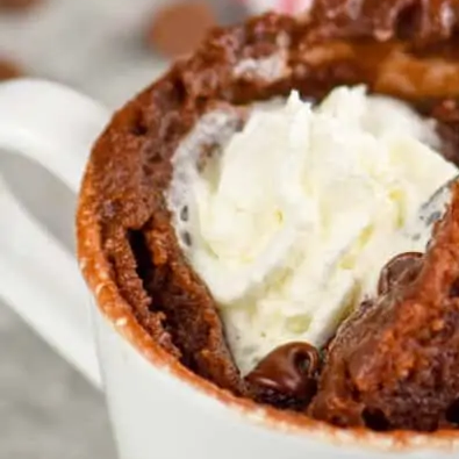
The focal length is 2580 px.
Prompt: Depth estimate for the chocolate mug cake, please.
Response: Roughly 30.0cm.

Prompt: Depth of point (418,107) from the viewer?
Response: Roughly 34.8cm.

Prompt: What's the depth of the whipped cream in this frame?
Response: Roughly 32.1cm.

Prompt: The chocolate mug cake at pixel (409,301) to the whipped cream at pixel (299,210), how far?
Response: Roughly 2.8cm.

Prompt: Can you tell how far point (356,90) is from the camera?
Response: Roughly 34.1cm.

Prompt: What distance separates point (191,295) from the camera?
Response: Roughly 31.7cm.

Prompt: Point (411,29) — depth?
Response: Roughly 34.4cm.

